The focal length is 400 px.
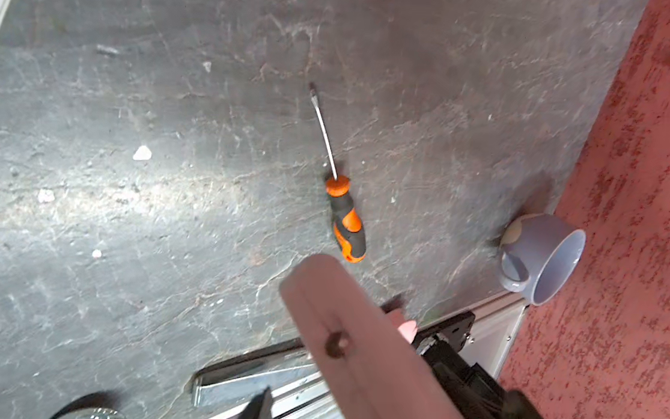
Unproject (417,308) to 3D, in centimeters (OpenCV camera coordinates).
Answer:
(10.8, 11.7, 51.3)

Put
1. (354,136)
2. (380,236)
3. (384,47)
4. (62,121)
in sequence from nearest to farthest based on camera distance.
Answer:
1. (62,121)
2. (384,47)
3. (354,136)
4. (380,236)

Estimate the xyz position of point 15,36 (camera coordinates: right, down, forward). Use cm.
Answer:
(-13.8, -7.2, 19.4)

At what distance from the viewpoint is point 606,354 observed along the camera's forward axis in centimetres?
64.3

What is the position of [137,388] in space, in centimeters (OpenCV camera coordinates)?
(-14.1, 12.1, 32.6)

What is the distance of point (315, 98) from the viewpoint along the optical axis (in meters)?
0.283

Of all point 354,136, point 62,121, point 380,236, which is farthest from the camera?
point 380,236

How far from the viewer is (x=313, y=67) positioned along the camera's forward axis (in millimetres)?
276

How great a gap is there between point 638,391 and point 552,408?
6.59 inches

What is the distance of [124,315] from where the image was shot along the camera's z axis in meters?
0.291

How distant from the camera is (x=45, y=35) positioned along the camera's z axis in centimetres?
19.9

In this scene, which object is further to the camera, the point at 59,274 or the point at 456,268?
the point at 456,268

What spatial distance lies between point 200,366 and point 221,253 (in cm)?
10.1

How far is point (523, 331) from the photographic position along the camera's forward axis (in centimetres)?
76.8

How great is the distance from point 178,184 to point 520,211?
0.460 metres

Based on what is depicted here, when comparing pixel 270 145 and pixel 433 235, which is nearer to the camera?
pixel 270 145

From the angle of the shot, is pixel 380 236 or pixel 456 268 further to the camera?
pixel 456 268

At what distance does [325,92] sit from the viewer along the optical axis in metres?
0.289

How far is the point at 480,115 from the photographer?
39.9 cm

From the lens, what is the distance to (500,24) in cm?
35.3

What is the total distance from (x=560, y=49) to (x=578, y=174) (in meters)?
0.297

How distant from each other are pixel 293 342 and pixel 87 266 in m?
0.197

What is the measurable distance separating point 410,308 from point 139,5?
15.94 inches
